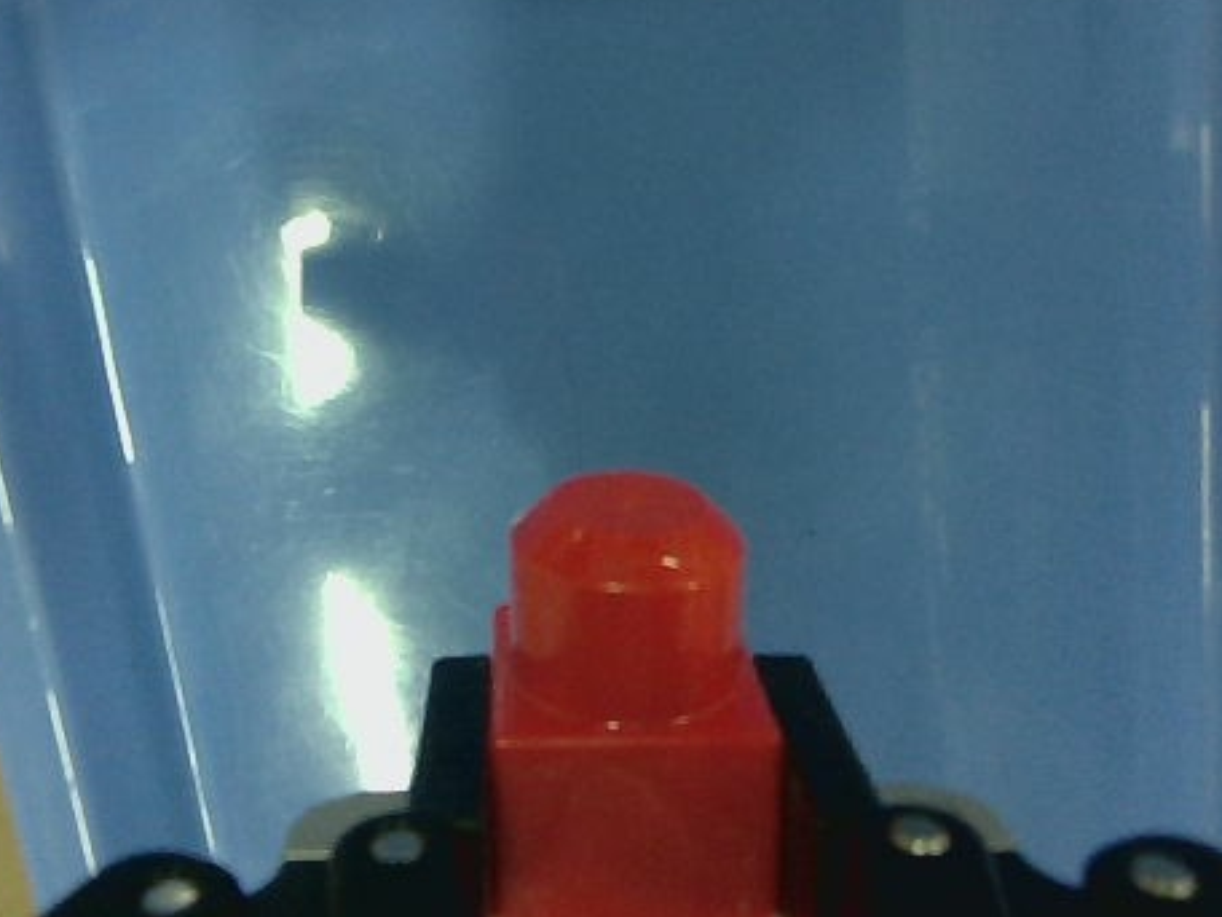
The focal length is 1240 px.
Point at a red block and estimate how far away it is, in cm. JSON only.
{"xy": [639, 765], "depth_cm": 13.2}
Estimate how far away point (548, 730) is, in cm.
13.4
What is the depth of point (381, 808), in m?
0.124
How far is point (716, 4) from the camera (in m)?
0.230
